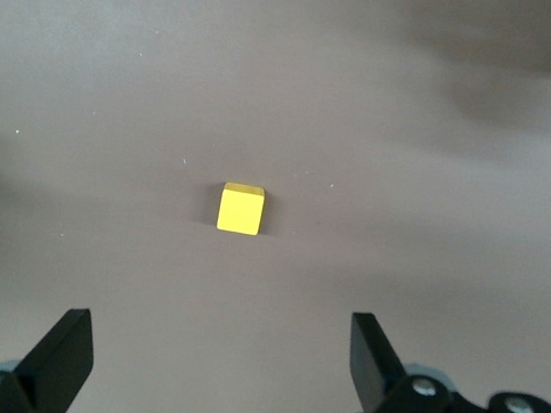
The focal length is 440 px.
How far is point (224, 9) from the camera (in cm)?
54.3
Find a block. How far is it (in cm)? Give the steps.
Pixel: (241, 209)
Opposite edges: (237, 233), (245, 183)
Apparent span = √((245 − 237)² + (233 − 183)²) = 51 px
True span ≈ 6.3 cm
Distance = focal length × true span / apparent span = 440 × 6.3 / 51 = 54.4 cm
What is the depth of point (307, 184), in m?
0.571
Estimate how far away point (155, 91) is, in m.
0.559
